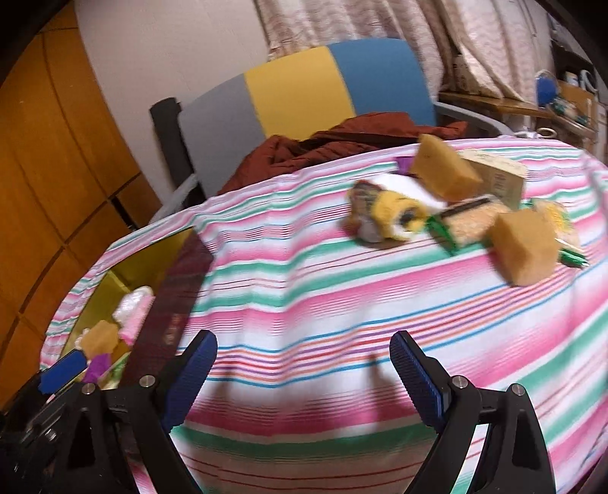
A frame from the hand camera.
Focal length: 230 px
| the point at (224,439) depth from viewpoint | 4.9 inches |
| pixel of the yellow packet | (395,217) |
